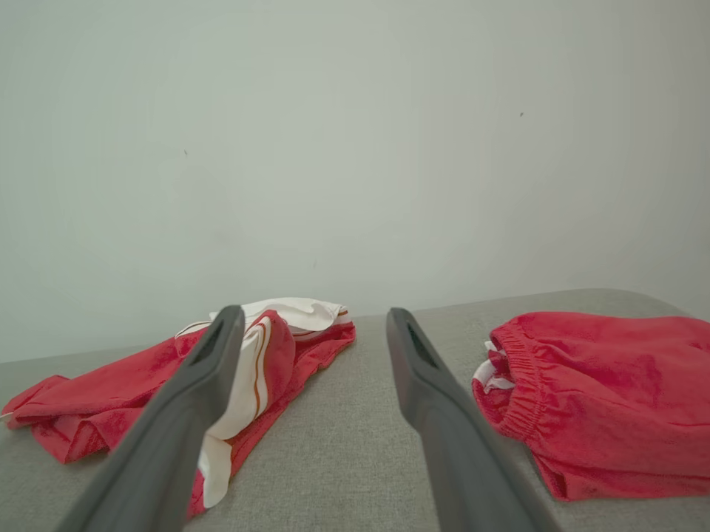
What depth would a depth sensor at the camera report for the spot at pixel (206, 270)? Answer in millimeters. Reply in plain English.
=> 648 millimeters.
Judging by depth only, is the spot at pixel (537, 434) nearer to the viewer than the spot at pixel (403, 329)? Yes or no?
=> No
Assess if the spot at pixel (622, 411) is at a larger distance from the camera than the spot at pixel (416, 159). Yes or no?
=> No
Give an estimate of the distance between the spot at pixel (432, 101) and the spot at pixel (416, 159). Answer in millimeters. Reply in plain English.
=> 84 millimeters or so.
Let me know the depth of the spot at pixel (643, 32). Answer in millimeters. Reply in plain English.
=> 491 millimeters.
Camera-to-spot at pixel (432, 101) range? Answer in millimeters. Reply in plain English.
=> Roughly 535 millimeters from the viewpoint.
